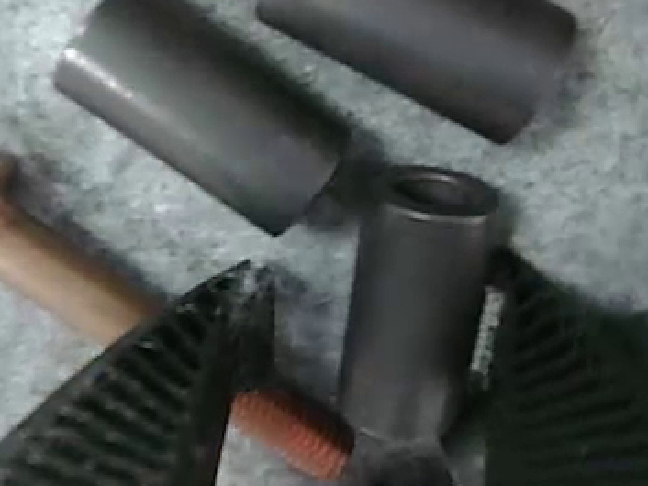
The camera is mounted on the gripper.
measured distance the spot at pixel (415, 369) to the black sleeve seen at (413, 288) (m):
0.012
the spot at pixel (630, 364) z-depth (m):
0.112
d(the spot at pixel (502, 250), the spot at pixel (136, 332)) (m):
0.049
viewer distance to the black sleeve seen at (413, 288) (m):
0.102
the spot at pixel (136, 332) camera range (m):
0.108
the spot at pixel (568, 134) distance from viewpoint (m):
0.101
